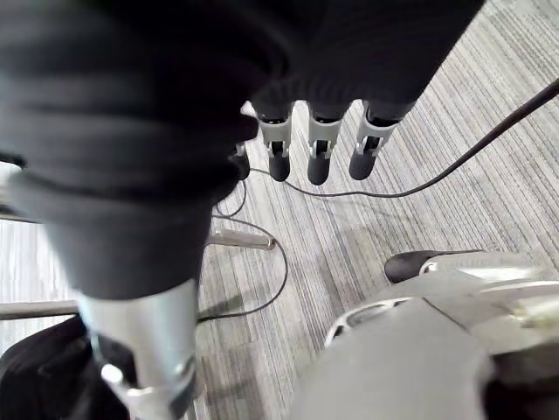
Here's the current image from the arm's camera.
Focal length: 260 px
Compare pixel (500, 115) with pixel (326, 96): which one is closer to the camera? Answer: pixel (326, 96)
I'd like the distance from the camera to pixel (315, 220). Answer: 64.0 centimeters
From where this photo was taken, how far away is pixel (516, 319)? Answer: 10.4 centimeters
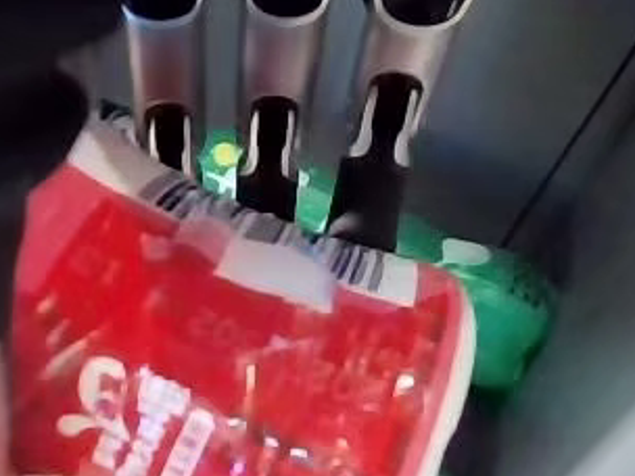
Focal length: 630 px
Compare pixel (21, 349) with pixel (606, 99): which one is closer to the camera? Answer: pixel (21, 349)
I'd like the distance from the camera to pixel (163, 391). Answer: 8.8 centimeters
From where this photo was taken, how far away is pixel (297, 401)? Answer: 9.2 centimeters
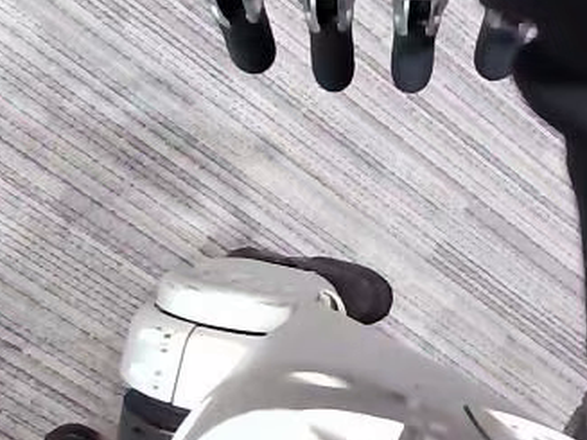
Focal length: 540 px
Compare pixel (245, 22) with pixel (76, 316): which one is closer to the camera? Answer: pixel (245, 22)
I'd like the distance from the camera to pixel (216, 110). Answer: 56.4 centimeters
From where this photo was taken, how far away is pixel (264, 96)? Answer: 56.6 centimeters
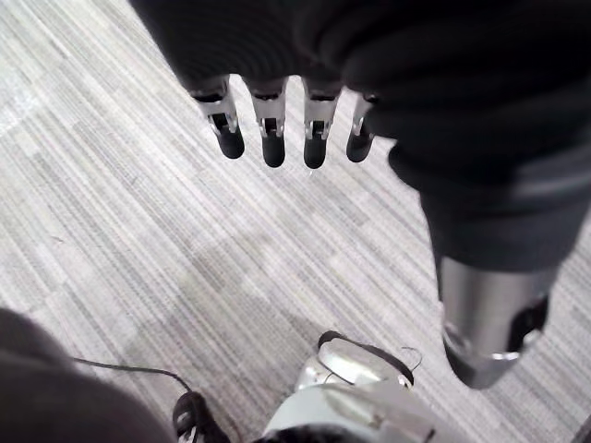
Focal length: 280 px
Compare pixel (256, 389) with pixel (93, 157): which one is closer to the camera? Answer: pixel (256, 389)
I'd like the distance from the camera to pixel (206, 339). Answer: 51.7 centimeters
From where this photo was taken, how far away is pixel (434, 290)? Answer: 55.5 centimeters
